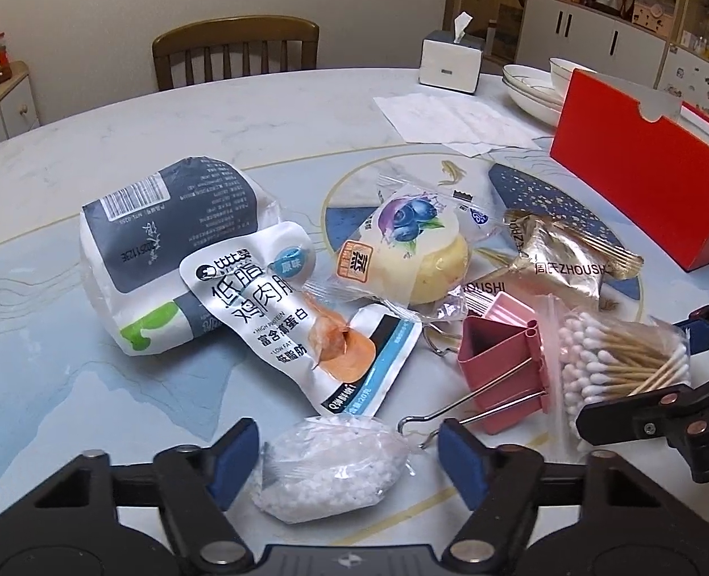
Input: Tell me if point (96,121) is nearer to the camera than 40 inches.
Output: yes
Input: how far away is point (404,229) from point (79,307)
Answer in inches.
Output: 8 inches
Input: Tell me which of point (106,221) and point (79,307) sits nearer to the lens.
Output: point (106,221)
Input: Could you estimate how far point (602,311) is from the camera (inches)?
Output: 10 inches
